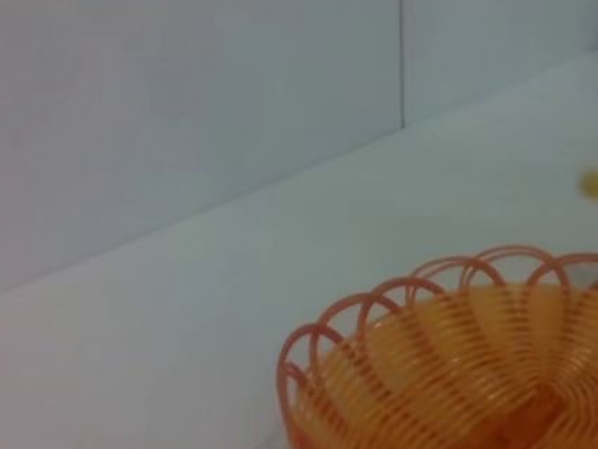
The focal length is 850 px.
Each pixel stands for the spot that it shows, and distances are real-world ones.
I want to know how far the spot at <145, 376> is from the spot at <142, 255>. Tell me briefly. Approximately 133 mm.
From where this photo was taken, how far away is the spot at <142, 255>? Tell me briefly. About 509 mm from the camera.
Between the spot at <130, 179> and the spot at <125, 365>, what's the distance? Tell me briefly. Looks like 149 mm.
